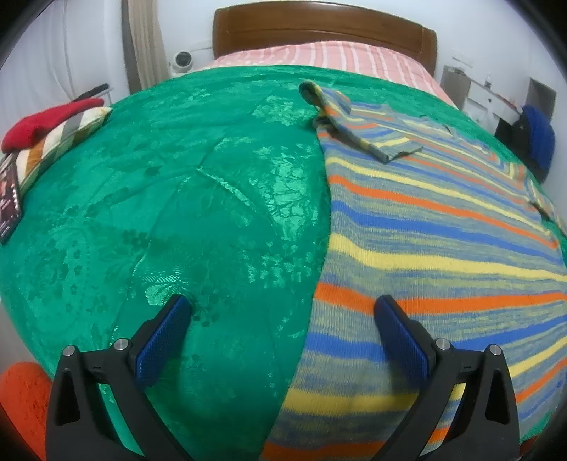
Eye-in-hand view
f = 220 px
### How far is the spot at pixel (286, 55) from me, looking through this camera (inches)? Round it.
45 inches

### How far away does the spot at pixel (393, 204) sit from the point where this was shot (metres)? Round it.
0.15 metres

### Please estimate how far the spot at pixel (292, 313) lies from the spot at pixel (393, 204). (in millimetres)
109 millimetres

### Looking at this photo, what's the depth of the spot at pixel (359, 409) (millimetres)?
67 millimetres

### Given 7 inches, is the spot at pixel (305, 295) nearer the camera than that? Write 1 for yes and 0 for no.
1

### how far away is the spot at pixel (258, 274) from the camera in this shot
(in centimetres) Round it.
11 centimetres

